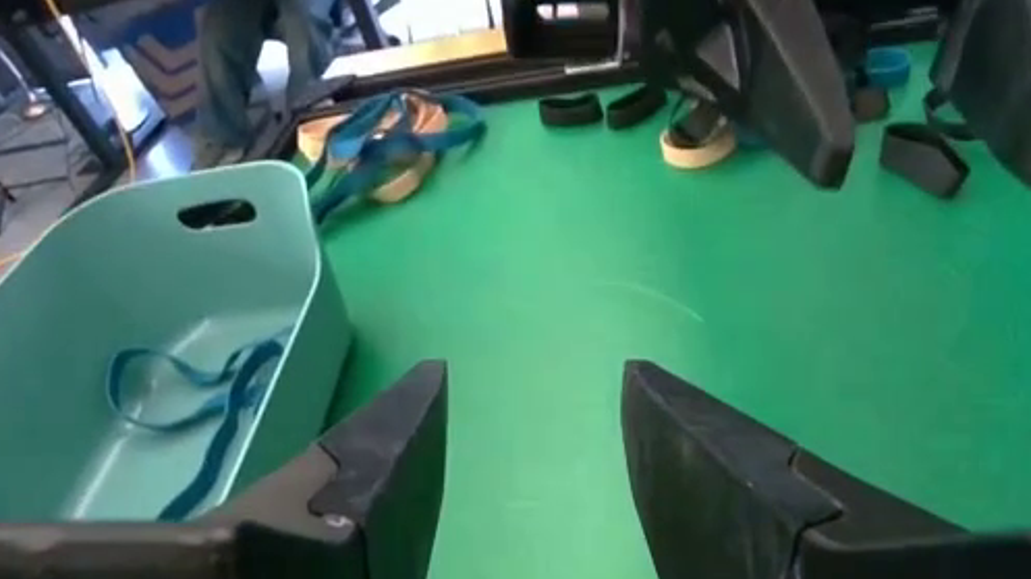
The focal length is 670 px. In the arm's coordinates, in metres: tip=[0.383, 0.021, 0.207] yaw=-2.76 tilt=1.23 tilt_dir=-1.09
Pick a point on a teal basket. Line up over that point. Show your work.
Teal basket: at (1, 443)
Going straight down, the gripper lands: below the image
Offset right in the image: about -0.330 m
Offset up in the image: about 0.152 m
Image right, in the arm's axes = (cos(yaw), sin(yaw)) = (cos(-2.76), sin(-2.76)) = (-0.928, -0.372)
Image up, in the arm's axes = (-sin(yaw), cos(yaw)) = (0.372, -0.928)
Move = offset right * image right + offset up * image up = -0.330 * (-0.928, -0.372) + 0.152 * (0.372, -0.928) = (0.363, -0.018) m
Target = tip + move = (0.383, 0.021) + (0.363, -0.018) = (0.746, 0.003) m
Length of the move = sqrt(0.363^2 + (-0.018)^2) = 0.363 m
Lined up before the move (within 0.02 m)? 0.363 >= 0.02, so no
